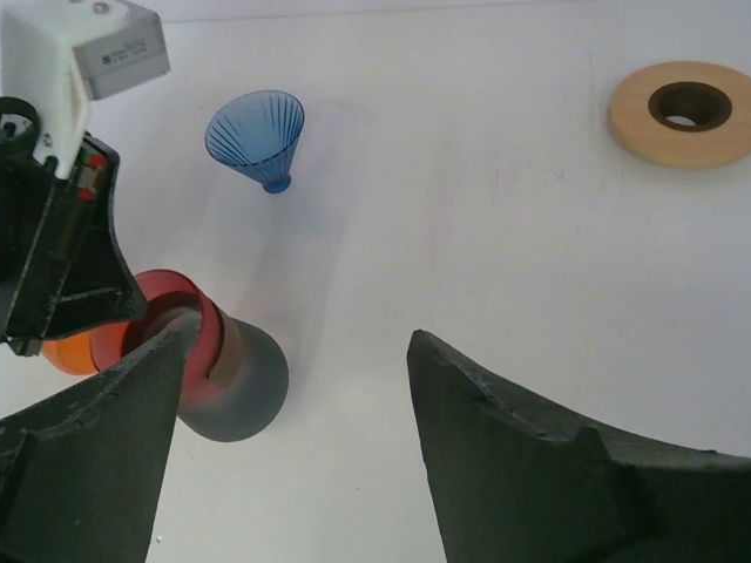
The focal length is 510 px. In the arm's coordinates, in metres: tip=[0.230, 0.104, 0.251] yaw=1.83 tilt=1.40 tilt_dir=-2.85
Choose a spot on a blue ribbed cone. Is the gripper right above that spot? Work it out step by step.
Blue ribbed cone: pixel (257, 126)
Going straight down, the gripper lands at: (375, 470)
Error right in the image: about -0.087 m
Error up in the image: about 0.316 m
Image right, in the arm's axes = (cos(yaw), sin(yaw)) = (cos(1.83), sin(1.83)) = (-0.256, 0.967)
Image up, in the arm's axes = (-sin(yaw), cos(yaw)) = (-0.967, -0.256)
Move = error right * image right + error up * image up = -0.087 * (-0.256, 0.967) + 0.316 * (-0.967, -0.256) = (-0.283, -0.165) m
Goal = tip + move = (0.230, 0.104) + (-0.283, -0.165) = (-0.053, -0.061) m
Length of the move = sqrt((-0.283)^2 + (-0.165)^2) = 0.328 m
Lined up (within 0.02 m)? 0.328 >= 0.02, so no
